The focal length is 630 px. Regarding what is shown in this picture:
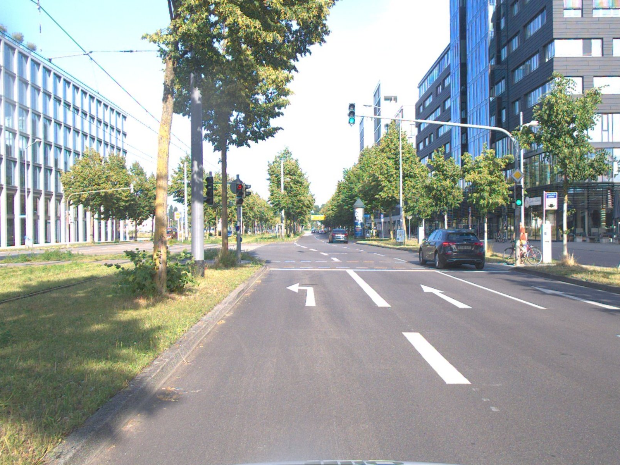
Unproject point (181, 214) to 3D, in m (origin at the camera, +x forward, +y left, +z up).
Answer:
(67.32, 13.79, 1.79)

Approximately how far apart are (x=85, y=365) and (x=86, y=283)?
11.2 meters

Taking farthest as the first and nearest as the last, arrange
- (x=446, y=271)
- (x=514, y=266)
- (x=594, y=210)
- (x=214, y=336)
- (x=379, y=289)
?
(x=594, y=210), (x=514, y=266), (x=446, y=271), (x=379, y=289), (x=214, y=336)

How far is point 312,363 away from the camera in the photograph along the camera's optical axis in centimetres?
703

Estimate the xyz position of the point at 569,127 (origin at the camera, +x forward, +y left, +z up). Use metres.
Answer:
(21.82, -9.14, 3.53)

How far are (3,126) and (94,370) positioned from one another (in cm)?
8142

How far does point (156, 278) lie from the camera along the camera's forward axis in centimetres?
1192

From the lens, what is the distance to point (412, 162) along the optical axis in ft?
185

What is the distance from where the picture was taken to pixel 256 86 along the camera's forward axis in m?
19.6

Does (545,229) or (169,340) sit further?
(545,229)

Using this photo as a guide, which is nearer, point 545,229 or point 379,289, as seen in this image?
point 379,289

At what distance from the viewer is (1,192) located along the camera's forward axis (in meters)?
77.7

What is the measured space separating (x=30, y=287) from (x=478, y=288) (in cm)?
1109

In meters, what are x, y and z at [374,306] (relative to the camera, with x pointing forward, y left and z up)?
(12.06, -1.24, -1.36)

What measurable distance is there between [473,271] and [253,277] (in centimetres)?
898

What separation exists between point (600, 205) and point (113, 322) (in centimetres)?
5437

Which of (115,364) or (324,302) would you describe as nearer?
(115,364)

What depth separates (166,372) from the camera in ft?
20.4

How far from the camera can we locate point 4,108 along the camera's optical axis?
256ft

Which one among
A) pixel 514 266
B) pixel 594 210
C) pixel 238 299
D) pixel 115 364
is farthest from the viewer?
pixel 594 210

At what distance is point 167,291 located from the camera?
12.0 m

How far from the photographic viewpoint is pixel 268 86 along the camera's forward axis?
19880 mm

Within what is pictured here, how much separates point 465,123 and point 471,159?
278 inches
